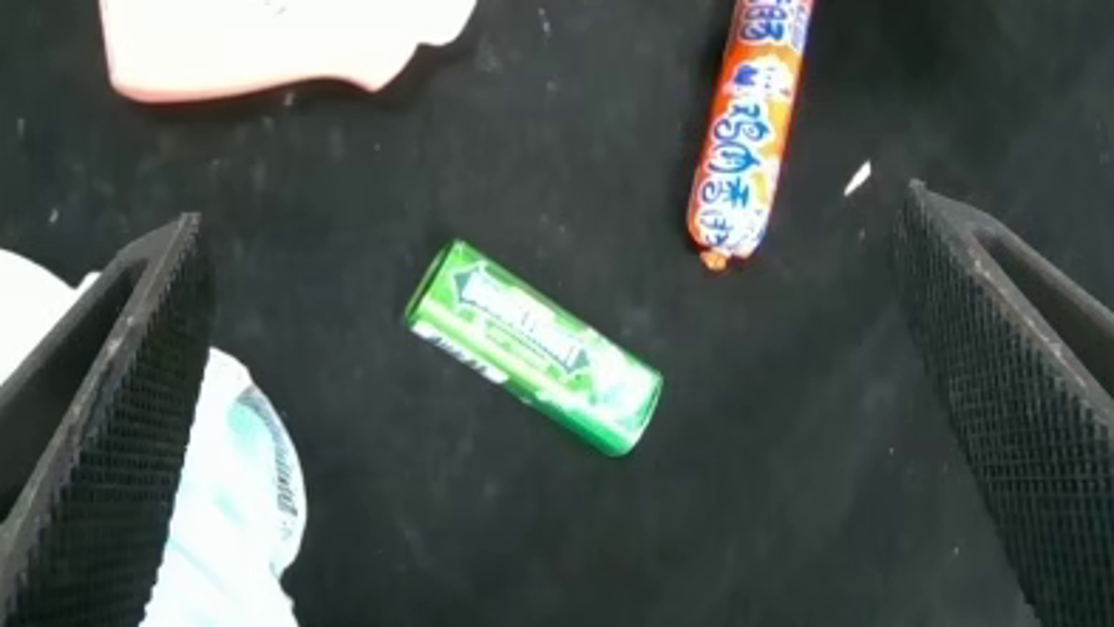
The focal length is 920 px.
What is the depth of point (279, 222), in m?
0.272
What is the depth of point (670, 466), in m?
0.300
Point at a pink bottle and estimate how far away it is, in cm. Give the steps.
Pixel: (253, 7)
Opposite edges: (103, 5), (471, 5)
Size in the image = 471 - 103 = 368 px
Actual size: about 11.2 cm
Depth = focal length * actual size / size in the image = 920 * 11.2 / 368 = 28.0 cm
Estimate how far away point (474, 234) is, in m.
0.296
